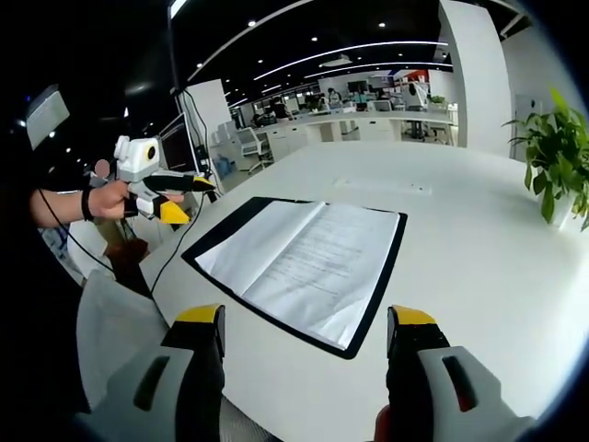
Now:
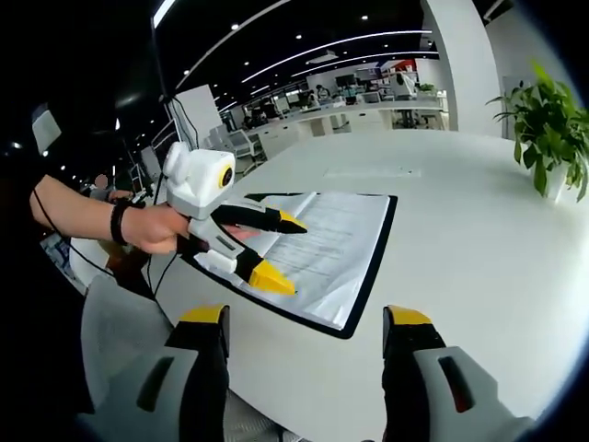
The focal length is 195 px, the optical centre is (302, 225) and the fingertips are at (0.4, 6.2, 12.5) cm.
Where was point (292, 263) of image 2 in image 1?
[297, 277]
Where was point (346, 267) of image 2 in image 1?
[354, 286]
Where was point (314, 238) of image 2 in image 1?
[321, 252]
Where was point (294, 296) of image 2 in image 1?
[298, 313]
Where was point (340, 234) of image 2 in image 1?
[349, 250]
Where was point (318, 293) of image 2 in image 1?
[324, 312]
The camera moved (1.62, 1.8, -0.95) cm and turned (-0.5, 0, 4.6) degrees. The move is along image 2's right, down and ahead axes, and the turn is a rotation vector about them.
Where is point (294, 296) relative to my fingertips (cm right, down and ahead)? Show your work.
Same point in image 1: (298, 313)
Lens distortion: too large to triangulate
Depth by eye ≈ 25.9 cm
Right of the camera ≈ -1.2 cm
Down from the camera ≈ 10.1 cm
Offset = (right, down, depth) − fingertips = (-1.2, 10.1, 25.9) − (0.4, 6.2, 12.5) = (-1.6, 3.9, 13.4) cm
Between the fingers? no
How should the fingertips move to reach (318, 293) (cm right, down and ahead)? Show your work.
Same point in image 1: (324, 312)
Lens distortion: too large to triangulate
Depth by eye ≈ 25.1 cm
Right of the camera ≈ 2.2 cm
Down from the camera ≈ 9.2 cm
Offset = (right, down, depth) − fingertips = (2.2, 9.2, 25.1) − (0.4, 6.2, 12.5) = (1.8, 3.0, 12.6) cm
Between the fingers? no
